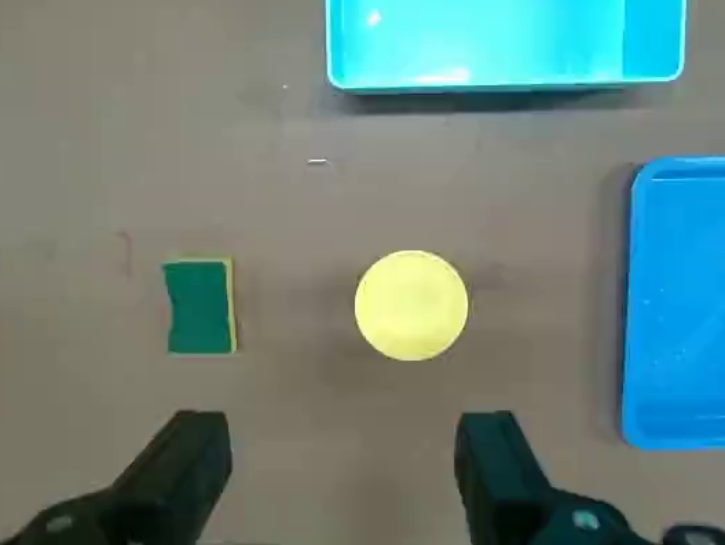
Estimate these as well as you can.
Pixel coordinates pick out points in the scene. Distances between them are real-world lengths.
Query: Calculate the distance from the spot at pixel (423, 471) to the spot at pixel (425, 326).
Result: ~19.1cm
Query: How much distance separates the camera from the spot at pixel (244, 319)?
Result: ~61.1cm
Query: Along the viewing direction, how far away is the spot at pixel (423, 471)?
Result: ~64.1cm
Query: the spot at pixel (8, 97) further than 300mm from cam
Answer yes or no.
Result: yes
